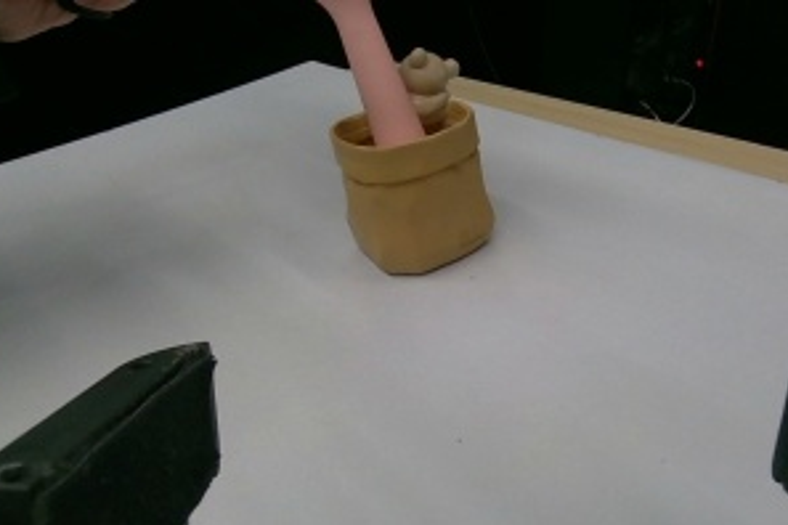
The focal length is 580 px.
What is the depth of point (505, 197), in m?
0.384
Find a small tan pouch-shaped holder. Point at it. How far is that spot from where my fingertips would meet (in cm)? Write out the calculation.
Where the fingertips would meet: at (482, 351), depth ≈ 11.2 cm
Small tan pouch-shaped holder: at (420, 208), depth ≈ 30.0 cm
Ahead = object depth − fingertip depth = 30.0 − 11.2 = 18.8 cm
Right of the fingertips ≈ -1.7 cm
Down from the fingertips ≈ -6.3 cm
Straight-line distance = √(ahead² + right² + down²) = √(18.8² + (-1.7)² + (-6.3)²) = 19.9 cm
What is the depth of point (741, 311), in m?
0.277
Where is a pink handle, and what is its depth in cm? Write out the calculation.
Pixel: (394, 117)
Edges: (354, 76), (394, 60)
Span in pixels = √((394 − 354)² + (76 − 60)²) = 43 px
Physical span ≈ 2.2 cm
Depth = focal length × physical span ÷ span in pixels = 580 × 2.2 ÷ 43 = 29.7 cm
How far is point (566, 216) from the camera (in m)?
0.359
